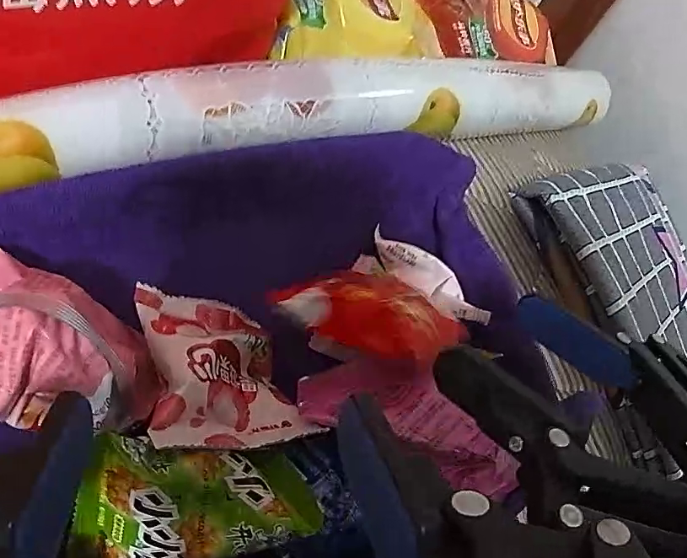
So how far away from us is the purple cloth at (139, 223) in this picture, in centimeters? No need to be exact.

21

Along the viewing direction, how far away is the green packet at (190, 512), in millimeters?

148

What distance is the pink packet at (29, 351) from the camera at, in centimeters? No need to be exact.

14

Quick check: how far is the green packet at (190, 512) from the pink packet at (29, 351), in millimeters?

73

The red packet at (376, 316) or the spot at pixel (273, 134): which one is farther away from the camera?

spot at pixel (273, 134)

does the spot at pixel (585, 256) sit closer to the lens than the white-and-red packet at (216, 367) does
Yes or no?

no

